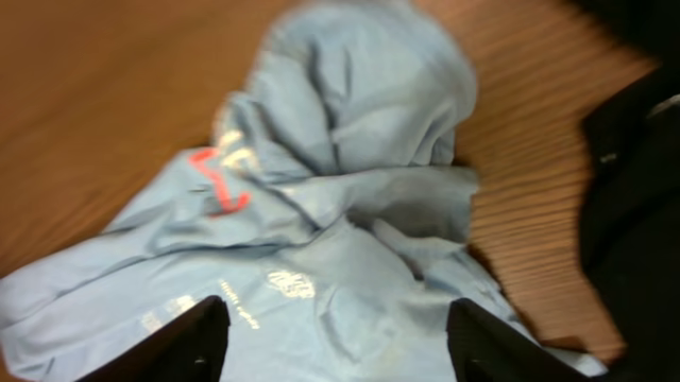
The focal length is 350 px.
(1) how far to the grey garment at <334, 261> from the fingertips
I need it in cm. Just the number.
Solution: 21.7
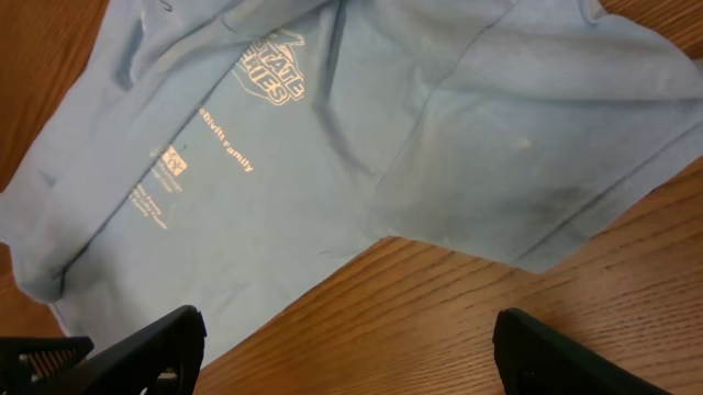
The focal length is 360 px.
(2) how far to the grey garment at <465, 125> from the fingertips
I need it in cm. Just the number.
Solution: 16.8
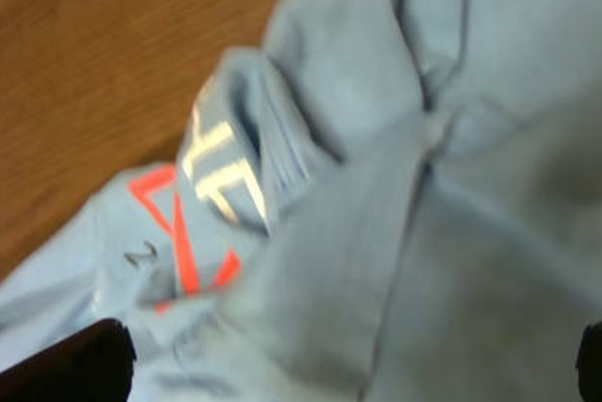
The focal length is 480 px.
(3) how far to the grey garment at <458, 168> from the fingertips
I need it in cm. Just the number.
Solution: 9.7
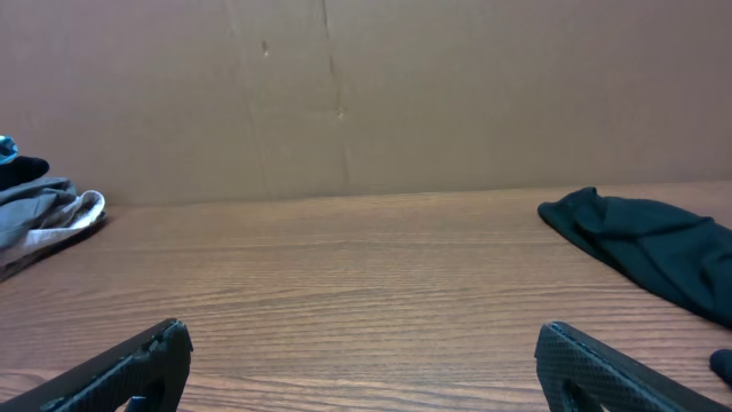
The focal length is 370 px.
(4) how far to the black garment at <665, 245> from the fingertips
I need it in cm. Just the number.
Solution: 41.0
